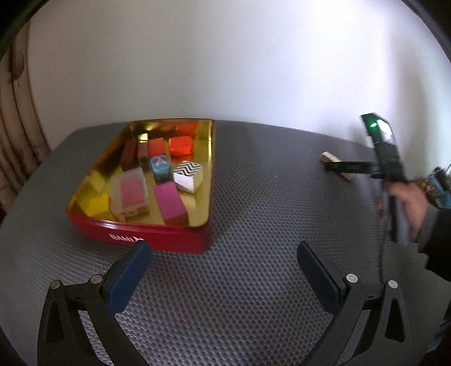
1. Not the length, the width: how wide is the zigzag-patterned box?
4 centimeters
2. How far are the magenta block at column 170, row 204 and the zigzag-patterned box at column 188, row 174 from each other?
5 centimeters
